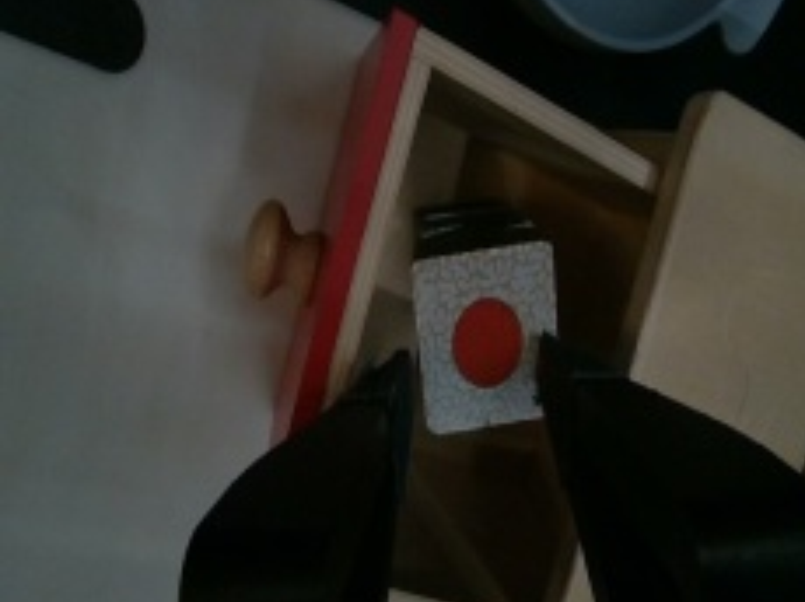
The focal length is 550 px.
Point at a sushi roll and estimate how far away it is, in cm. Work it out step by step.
Location: (481, 323)
Endpoints: (414, 318), (554, 318)
Span in the image = 554 - 414 = 140 px
True span ~ 3.7 cm
Depth = focal length * true span / span in the image = 550 * 3.7 / 140 = 14.5 cm
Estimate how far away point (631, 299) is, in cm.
15.7
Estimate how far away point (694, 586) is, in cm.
7.3
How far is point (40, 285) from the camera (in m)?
0.196
